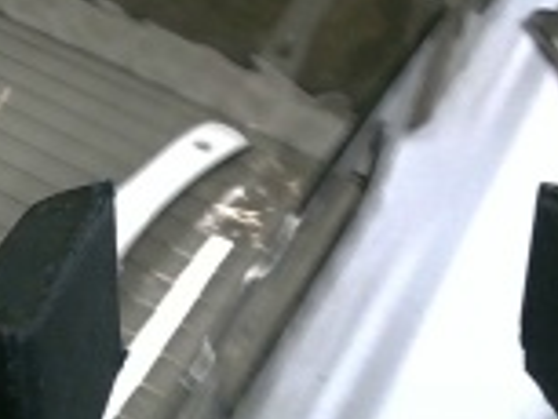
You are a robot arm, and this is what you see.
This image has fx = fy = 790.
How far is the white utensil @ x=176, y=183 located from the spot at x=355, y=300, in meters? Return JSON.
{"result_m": 0.067}
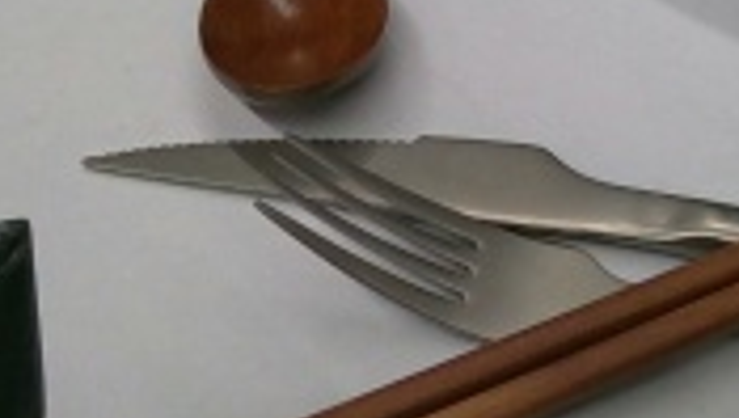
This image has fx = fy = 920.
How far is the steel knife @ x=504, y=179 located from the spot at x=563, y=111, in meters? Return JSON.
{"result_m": 0.023}
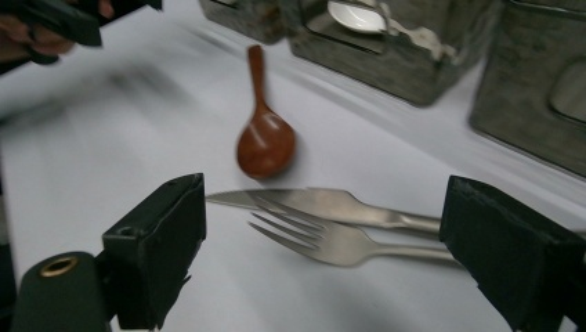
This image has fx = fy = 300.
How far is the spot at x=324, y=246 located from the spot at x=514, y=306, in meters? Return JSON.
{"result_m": 0.099}
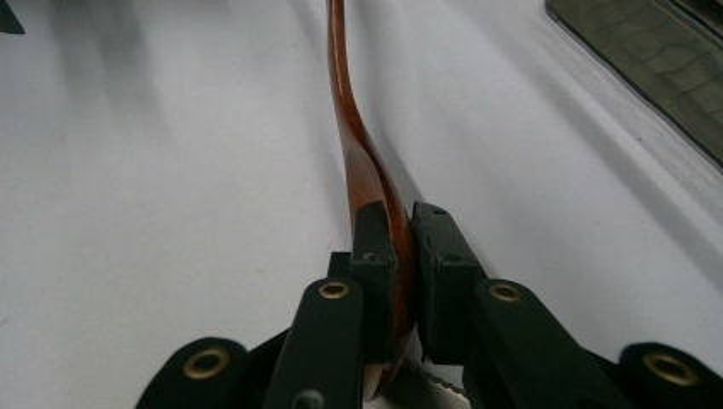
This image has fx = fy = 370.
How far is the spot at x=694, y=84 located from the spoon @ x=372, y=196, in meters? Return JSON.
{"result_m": 0.110}
